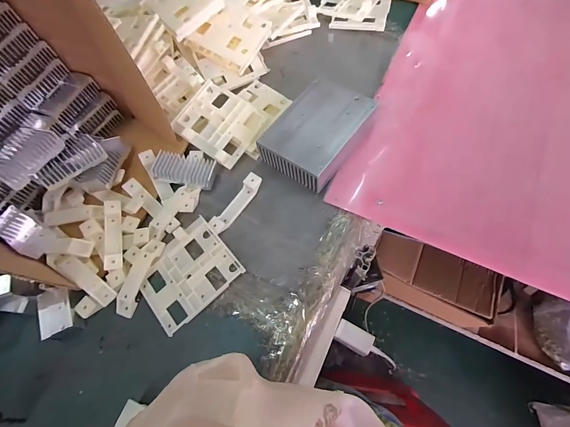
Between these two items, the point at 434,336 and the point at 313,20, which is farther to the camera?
the point at 434,336

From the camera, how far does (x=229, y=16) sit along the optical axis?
57.4 centimetres

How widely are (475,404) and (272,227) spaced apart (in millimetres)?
1039

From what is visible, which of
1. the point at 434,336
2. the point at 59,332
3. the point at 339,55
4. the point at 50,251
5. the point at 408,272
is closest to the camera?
the point at 59,332

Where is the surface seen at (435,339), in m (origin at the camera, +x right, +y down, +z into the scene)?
(0.526, 0.440, 1.047)

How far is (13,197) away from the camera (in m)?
0.451

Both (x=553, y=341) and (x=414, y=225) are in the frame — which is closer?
(x=414, y=225)

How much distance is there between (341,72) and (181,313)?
1.644 ft

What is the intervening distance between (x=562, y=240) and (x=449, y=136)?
8.59 inches

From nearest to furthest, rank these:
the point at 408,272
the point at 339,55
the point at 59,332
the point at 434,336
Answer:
the point at 59,332
the point at 339,55
the point at 408,272
the point at 434,336

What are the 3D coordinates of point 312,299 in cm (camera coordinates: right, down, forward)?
(3.8, 11.6, 40.3)

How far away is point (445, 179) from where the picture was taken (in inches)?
18.30

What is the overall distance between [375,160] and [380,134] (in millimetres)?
52

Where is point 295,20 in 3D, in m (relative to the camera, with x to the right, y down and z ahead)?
(0.022, -0.410, 0.636)

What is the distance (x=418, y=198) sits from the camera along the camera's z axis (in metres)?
0.454

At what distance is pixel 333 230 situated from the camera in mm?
442

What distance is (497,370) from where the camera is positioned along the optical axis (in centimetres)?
100.1

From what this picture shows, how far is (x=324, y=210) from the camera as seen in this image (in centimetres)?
45.6

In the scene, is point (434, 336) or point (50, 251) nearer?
point (50, 251)

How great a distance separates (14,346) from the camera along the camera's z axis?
41.0 centimetres

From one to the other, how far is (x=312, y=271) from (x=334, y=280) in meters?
0.034

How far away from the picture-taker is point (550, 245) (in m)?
0.422

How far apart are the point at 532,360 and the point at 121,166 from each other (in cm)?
98.3
